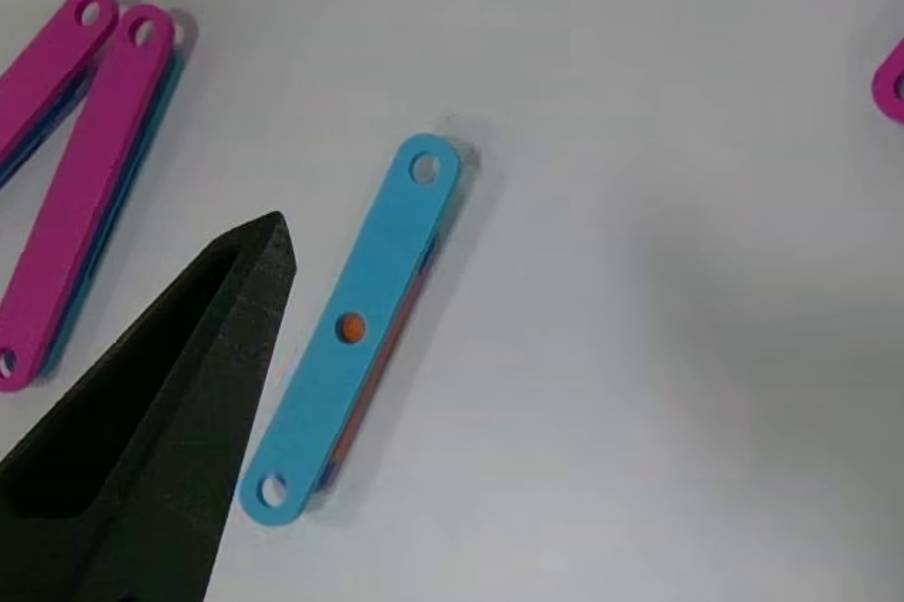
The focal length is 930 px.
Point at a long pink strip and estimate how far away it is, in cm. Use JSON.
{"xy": [119, 102], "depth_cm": 28.6}
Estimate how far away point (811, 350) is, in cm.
24.6
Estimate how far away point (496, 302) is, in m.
0.27
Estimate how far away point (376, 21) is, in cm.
28.6
